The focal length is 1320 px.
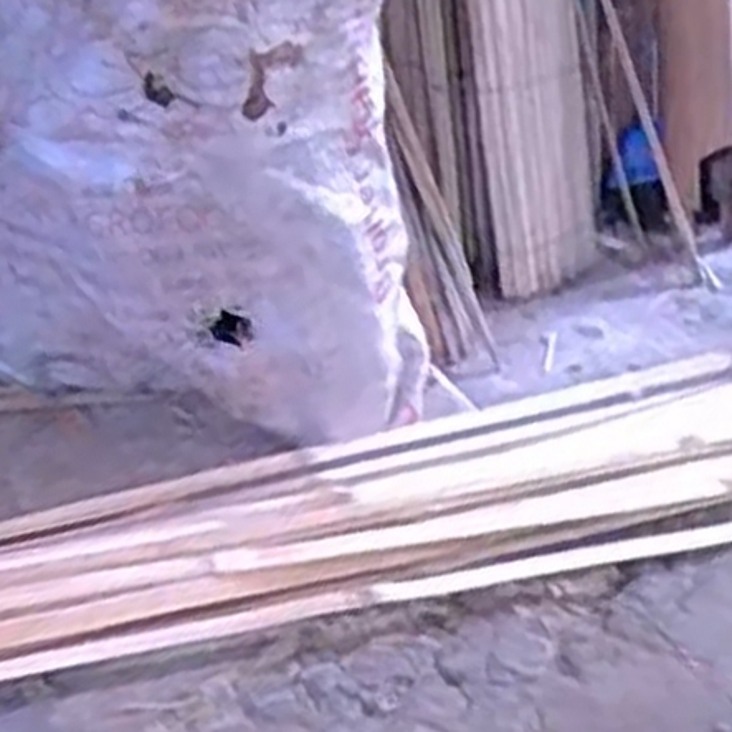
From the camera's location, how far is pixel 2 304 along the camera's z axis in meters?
1.195

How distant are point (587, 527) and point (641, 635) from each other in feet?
0.368

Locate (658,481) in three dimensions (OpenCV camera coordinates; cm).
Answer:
(24.5, 9.6, 115.4)

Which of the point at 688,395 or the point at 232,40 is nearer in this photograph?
the point at 232,40

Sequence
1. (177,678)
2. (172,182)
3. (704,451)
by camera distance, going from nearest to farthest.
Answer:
(177,678) < (172,182) < (704,451)

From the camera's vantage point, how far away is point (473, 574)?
1045mm

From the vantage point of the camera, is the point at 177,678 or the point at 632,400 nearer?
the point at 177,678

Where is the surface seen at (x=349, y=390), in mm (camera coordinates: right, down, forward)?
(-15, 22, 1198)

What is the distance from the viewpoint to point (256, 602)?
98.6 centimetres

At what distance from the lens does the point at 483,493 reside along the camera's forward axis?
112.3 centimetres

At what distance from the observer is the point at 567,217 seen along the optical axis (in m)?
1.582

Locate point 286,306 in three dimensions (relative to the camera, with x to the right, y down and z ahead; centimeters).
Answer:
(-6.7, -5.0, 111.5)

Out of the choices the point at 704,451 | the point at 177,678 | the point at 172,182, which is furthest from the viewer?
the point at 704,451

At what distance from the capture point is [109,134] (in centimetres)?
99.7

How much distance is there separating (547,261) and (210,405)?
0.508 metres

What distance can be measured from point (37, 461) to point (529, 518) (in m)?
0.462

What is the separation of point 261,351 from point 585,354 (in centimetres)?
40.7

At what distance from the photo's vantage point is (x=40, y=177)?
3.347 ft

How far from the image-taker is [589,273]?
157.5cm

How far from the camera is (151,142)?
0.995 m

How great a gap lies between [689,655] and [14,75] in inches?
27.60

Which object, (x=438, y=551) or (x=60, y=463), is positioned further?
(x=60, y=463)

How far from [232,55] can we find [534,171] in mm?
654
